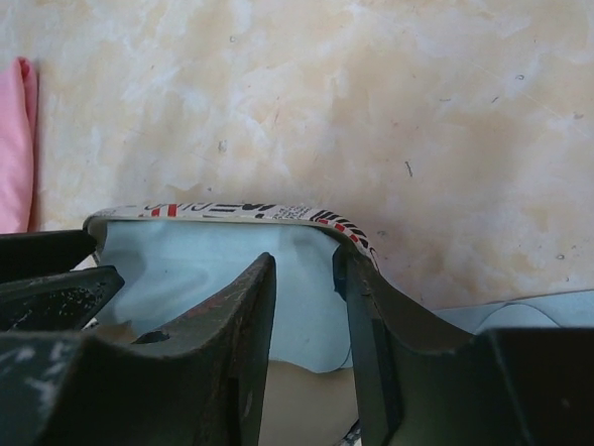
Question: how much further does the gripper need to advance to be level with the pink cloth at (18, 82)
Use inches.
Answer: 7.0 inches

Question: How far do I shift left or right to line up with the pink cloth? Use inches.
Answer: 8.7 inches to the left

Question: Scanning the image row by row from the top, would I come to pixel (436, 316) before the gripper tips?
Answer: no

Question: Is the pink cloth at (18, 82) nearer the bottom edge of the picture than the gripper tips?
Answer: no

